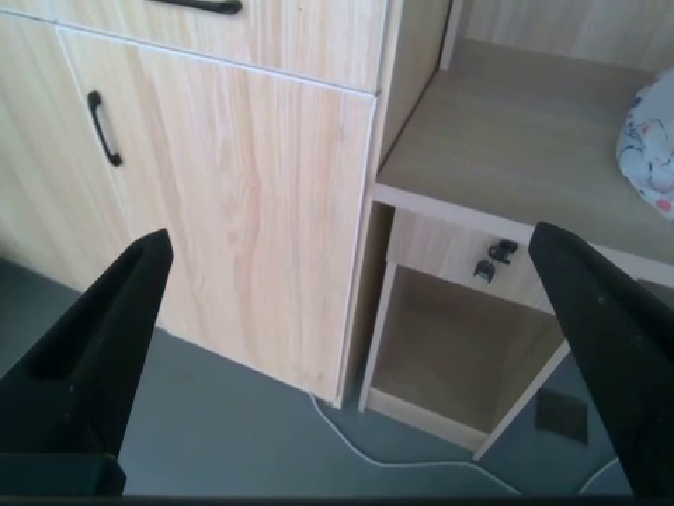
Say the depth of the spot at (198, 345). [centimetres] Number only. 100.8
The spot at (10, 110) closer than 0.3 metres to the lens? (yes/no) no
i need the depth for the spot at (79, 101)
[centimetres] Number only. 62.7
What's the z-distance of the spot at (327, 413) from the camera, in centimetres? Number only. 101.2
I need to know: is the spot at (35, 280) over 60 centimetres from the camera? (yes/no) yes
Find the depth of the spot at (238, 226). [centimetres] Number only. 68.8
